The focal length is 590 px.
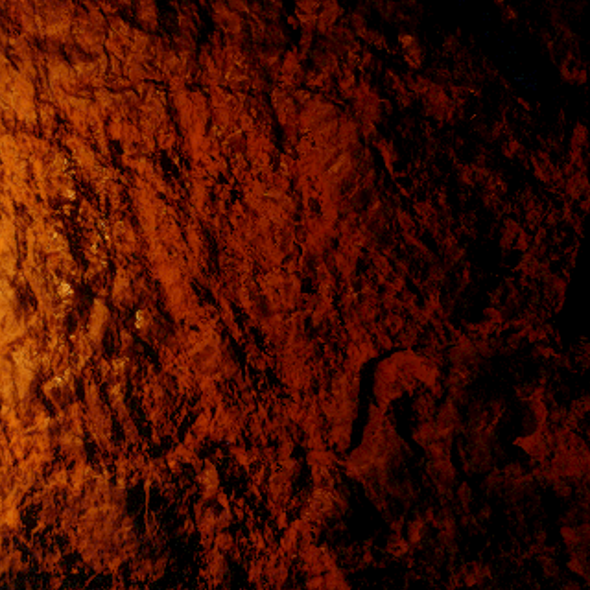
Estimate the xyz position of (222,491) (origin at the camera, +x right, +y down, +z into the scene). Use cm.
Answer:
(-27, 67, 219)

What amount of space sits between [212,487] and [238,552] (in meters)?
0.23

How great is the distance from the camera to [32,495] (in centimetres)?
230

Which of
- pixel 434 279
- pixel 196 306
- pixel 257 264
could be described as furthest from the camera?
pixel 196 306

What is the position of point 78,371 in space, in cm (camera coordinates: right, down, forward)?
(-83, 29, 220)

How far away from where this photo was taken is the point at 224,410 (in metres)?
2.12

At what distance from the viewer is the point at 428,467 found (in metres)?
1.91

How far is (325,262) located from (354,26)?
648 mm

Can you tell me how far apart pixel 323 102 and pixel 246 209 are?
40 cm

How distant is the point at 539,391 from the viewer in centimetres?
169

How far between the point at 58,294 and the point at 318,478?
112cm

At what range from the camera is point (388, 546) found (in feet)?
6.66

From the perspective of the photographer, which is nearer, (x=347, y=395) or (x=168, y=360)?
(x=347, y=395)

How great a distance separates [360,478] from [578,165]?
3.66ft

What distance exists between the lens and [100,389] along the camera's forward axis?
86.3 inches

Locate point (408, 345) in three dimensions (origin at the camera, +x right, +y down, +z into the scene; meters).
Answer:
(0.29, 0.12, 1.74)

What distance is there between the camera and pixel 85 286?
211 centimetres

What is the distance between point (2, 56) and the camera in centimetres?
203

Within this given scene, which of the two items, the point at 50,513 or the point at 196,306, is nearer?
the point at 196,306

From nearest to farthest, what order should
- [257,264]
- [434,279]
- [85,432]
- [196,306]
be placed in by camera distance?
1. [434,279]
2. [257,264]
3. [196,306]
4. [85,432]

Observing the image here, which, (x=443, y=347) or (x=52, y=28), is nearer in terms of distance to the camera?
(x=443, y=347)

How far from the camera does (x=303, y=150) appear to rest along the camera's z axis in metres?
1.66

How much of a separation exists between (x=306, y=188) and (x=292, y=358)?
552 millimetres
